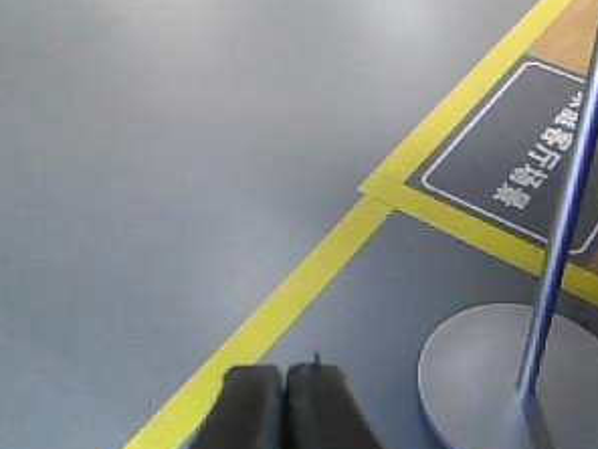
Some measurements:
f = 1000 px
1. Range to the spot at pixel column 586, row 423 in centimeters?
122
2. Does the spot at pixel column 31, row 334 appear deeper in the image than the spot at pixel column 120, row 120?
No.
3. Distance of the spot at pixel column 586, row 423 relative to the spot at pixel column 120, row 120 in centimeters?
92
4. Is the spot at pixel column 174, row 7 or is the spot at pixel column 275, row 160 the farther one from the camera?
spot at pixel column 174, row 7
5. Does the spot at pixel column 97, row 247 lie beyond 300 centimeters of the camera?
No.
